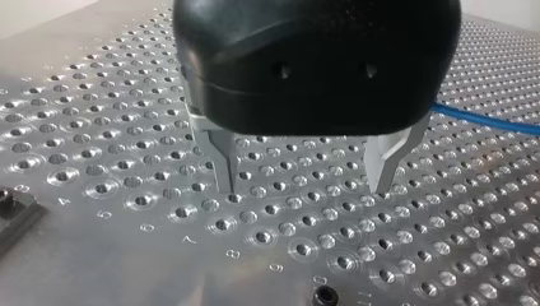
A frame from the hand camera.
### For pixel [156, 242] and pixel [15, 124], which is farther from the camera?
pixel [15, 124]

### Compute the norm of the vector from pixel [125, 287] to pixel [489, 17]. In centimetres, please. Leave out the unit.
76.6

### How much deeper does pixel [184, 209] sit in the image than pixel [125, 287]? In centimetres, please. Leave out the unit.
3.8

